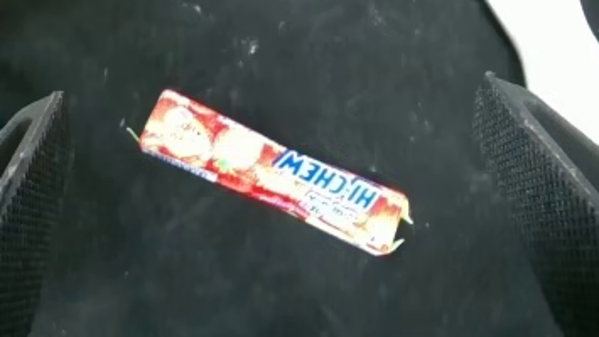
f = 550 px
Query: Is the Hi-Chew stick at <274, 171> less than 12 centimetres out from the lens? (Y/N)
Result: N
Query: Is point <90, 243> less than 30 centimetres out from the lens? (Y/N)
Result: Y
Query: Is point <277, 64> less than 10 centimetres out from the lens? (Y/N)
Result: N
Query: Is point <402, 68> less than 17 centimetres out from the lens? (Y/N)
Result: N
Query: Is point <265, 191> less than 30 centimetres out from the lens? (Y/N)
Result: Y
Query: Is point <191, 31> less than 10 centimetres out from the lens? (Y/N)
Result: N
